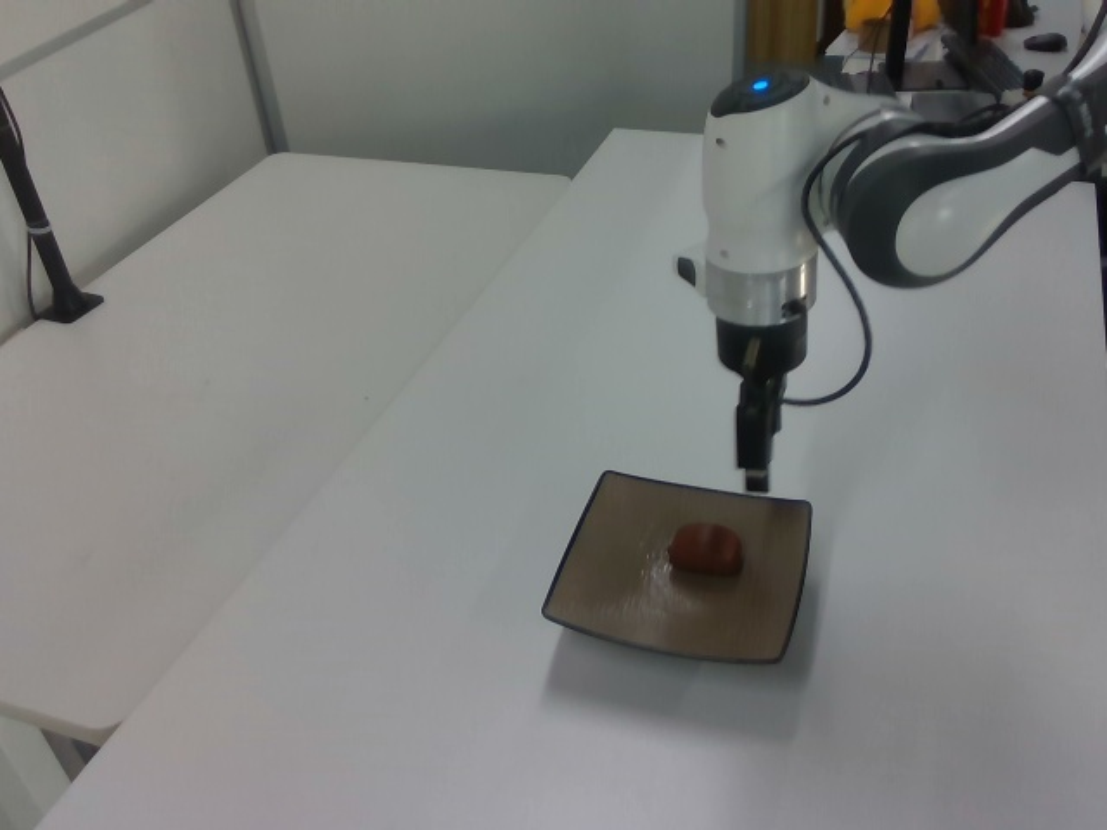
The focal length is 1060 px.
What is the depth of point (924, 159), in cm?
69.2
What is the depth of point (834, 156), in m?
0.767
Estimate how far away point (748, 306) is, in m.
0.821
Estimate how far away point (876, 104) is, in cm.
77.1
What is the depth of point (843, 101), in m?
0.761
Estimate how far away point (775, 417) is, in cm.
89.0
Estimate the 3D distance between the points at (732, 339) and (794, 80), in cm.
20.9
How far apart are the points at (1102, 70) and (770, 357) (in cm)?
30.3
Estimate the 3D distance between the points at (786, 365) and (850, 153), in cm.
18.4
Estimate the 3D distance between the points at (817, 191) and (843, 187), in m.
0.040
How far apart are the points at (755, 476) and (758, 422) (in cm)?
6.9
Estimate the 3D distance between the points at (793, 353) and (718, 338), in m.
0.062
